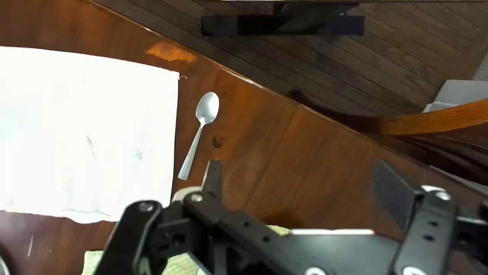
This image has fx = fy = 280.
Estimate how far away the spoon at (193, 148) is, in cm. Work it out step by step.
Physical span ≈ 16.0 cm
Opposite edges: (183, 180), (213, 92)
Apparent span = √((213 - 183)² + (180 - 92)²) = 93 px
Depth = focal length × physical span / apparent span = 280 × 16.0 / 93 = 48.2 cm
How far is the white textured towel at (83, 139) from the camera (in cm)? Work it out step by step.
Physical span ≈ 28.5 cm
Opposite edges: (79, 222), (89, 55)
Apparent span = √((89 - 79)² + (222 - 55)²) = 167 px
Depth = focal length × physical span / apparent span = 280 × 28.5 / 167 = 47.8 cm
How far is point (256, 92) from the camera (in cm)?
46.0
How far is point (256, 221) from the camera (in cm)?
9.4
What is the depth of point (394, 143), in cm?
53.1
